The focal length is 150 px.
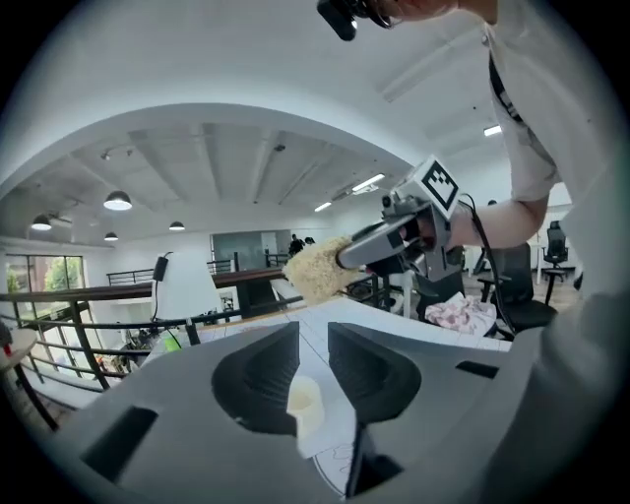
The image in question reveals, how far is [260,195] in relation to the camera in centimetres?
508.8

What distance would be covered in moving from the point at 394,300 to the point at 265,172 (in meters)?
4.430

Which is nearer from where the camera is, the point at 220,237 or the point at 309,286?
the point at 309,286

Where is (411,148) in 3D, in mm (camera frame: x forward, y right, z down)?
(1813, 1517, -1606)

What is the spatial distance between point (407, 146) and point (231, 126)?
312.9 cm

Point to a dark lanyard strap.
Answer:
[500, 89]

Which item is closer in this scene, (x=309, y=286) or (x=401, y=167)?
(x=309, y=286)

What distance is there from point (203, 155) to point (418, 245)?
168.53 inches

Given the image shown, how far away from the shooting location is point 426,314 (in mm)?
929

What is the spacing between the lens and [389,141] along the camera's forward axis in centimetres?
148.9

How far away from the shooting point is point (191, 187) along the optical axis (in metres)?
3.646

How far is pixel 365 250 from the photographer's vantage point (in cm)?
16.2

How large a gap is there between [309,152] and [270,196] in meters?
2.592

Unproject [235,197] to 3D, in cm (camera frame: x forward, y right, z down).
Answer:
(506.2, -301.3, -200.7)

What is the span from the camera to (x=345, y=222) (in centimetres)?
612.3

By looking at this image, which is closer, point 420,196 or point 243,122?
point 420,196

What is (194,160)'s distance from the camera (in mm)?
2709

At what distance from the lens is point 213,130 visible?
2.091 m
